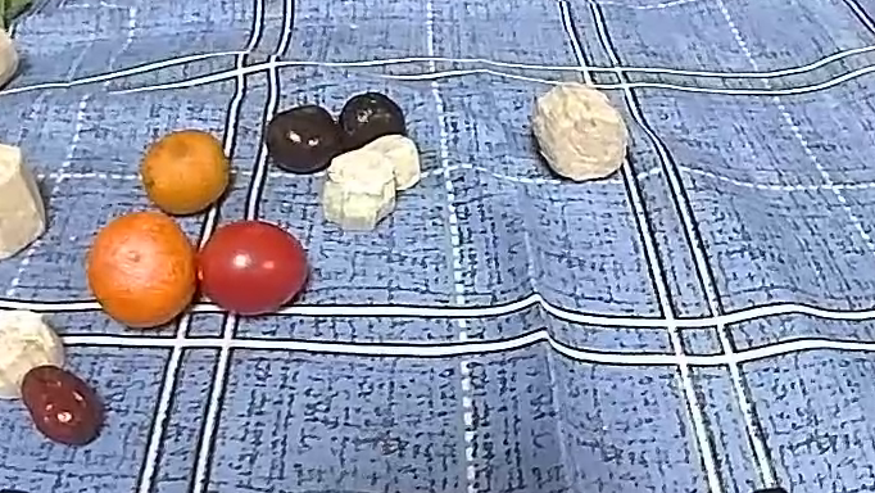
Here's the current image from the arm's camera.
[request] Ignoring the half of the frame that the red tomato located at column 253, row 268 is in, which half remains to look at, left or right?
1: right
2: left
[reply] 1: right
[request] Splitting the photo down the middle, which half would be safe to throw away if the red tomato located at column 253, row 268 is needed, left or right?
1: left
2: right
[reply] 2: right
